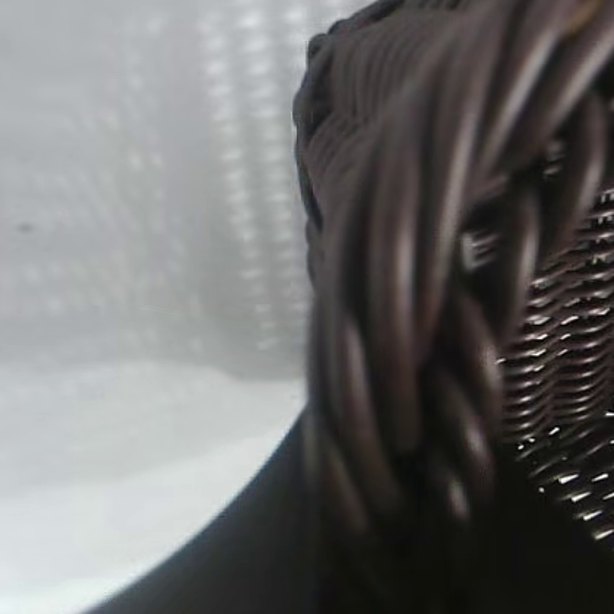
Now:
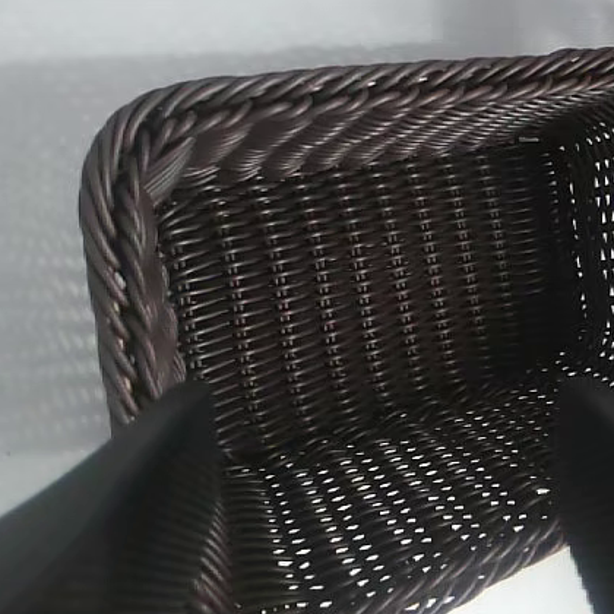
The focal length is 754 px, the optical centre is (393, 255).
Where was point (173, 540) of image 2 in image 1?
on the gripper
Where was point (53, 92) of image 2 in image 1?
out of view
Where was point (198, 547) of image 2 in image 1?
on the gripper
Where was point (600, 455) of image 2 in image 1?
on the gripper
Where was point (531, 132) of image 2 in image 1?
out of view
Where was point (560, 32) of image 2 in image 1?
out of view
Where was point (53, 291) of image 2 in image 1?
[153, 161]
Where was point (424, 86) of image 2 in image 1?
out of view
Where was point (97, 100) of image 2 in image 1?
out of view
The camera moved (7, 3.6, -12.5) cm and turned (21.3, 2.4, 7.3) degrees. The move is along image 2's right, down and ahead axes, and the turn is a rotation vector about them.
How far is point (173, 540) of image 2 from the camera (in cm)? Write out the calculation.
In image 1: it moves with the camera, so can't triangulate
Depth ≈ 9.6 cm
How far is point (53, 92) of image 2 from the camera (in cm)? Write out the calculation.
In image 1: out of view, so can't triangulate
Depth ≈ 28.7 cm
